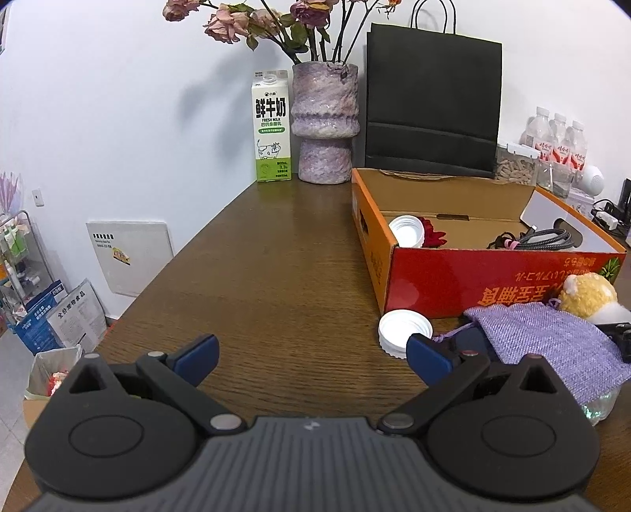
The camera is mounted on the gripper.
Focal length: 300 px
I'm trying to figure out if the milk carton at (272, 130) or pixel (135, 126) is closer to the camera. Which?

Looks like the milk carton at (272, 130).

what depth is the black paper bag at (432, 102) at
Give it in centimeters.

Roughly 44.2 cm.

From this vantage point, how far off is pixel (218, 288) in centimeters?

Depth: 28.1 cm.

